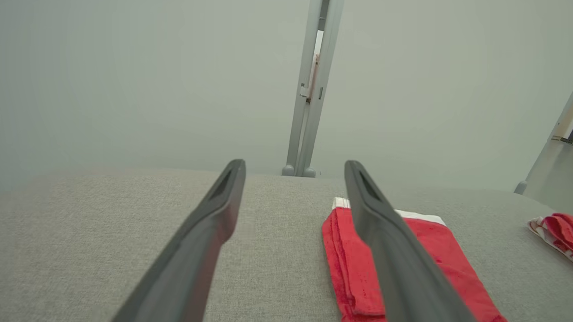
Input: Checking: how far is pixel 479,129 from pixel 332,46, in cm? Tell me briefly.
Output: Measured in 3D, the distance from pixel 479,129 to pixel 332,46 is 61.4 centimetres.
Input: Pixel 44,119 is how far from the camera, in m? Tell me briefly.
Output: Pixel 44,119 has a depth from the camera of 0.651 metres.
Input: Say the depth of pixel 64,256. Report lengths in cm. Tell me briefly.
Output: From where the picture was taken, pixel 64,256 is about 25.1 centimetres away.
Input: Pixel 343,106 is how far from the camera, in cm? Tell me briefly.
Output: Measured from the camera, pixel 343,106 is 74.4 centimetres away.
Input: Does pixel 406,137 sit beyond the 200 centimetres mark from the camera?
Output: No
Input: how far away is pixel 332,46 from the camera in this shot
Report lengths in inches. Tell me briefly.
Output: The camera sees pixel 332,46 at a depth of 26.2 inches.
